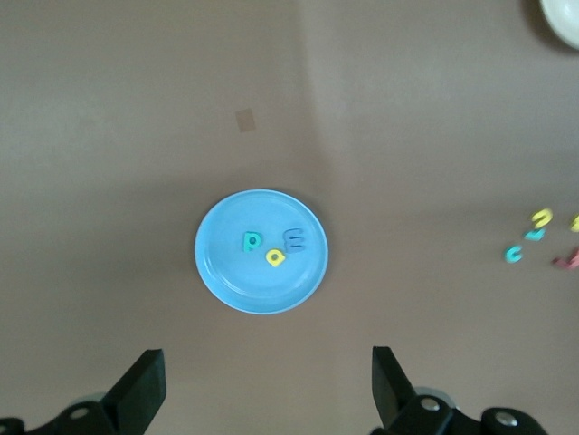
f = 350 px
need distance the spot at 40,381 to the spot at 345,120
In centimeters, please. Use a full sentence. The spot at 345,120 lies at a distance from the spot at 40,381 of about 67.2 cm.
Tell me how much more distant the spot at 40,381 is than the spot at 313,65. In centimeters, please. Use a full sentence. The depth gap between the spot at 313,65 and the farther spot at 40,381 is 12.1 cm.
Who's farther from the camera here, the spot at 144,416 or the spot at 341,222? Use a full sentence. Between the spot at 144,416 and the spot at 341,222, the one lying at greater depth is the spot at 341,222.
camera to the spot at 471,93 distance pls
In centimeters, please. Use a full sentence. Relative to the camera, the spot at 471,93 sits at a depth of 49.5 cm.
Camera distance of the spot at 345,120 (centimeters)? Use a full sentence. The distance from the camera to the spot at 345,120 is 50.1 cm.
